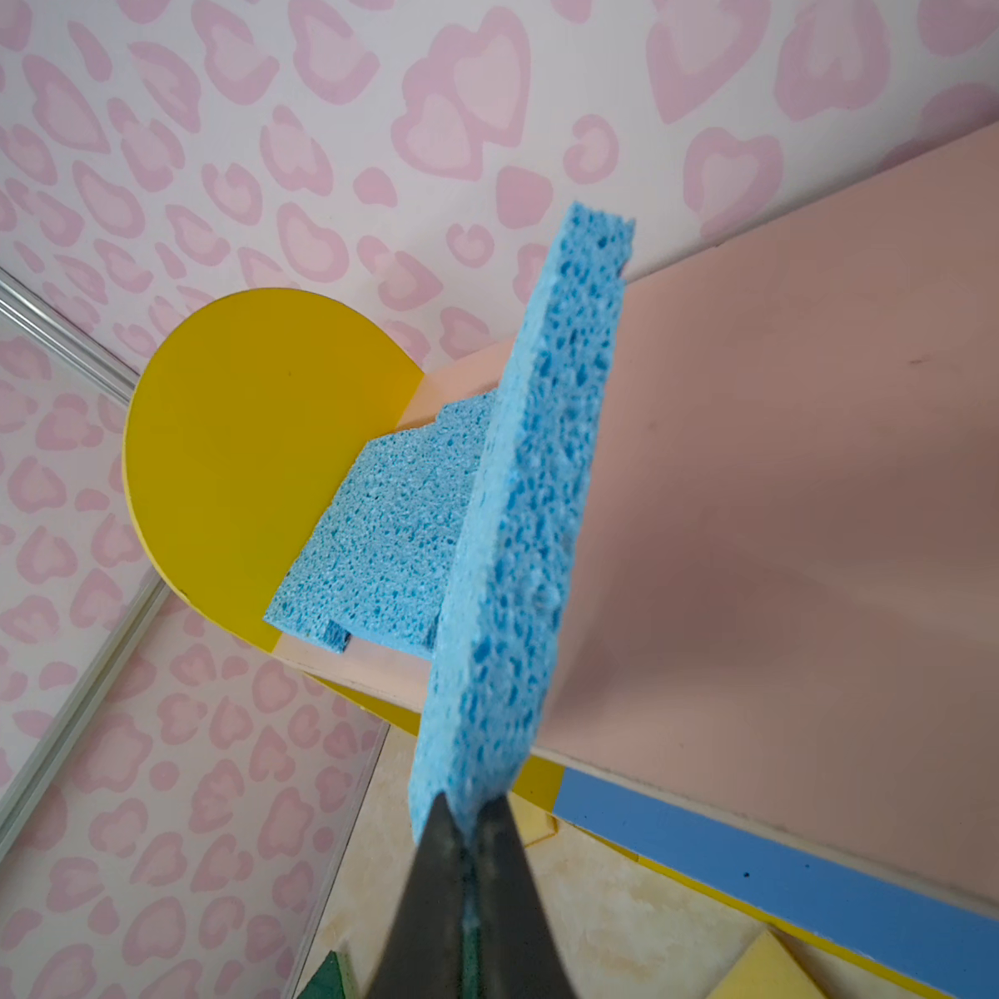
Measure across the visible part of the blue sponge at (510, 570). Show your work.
Physical size ≈ 10.1 cm
Edge pixels: (462, 827), (580, 206)
Apparent size = √((580 - 462)² + (827 - 206)²) = 632 px
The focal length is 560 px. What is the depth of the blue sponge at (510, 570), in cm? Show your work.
Distance = focal length × physical size / apparent size = 560 × 10.1 / 632 = 8.9 cm
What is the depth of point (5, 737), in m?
0.633
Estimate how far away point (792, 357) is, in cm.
16.9
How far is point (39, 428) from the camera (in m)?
0.700
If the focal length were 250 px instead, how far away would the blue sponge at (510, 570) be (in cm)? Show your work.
Distance = focal length × physical size / apparent size = 250 × 10.1 / 632 = 4.0 cm
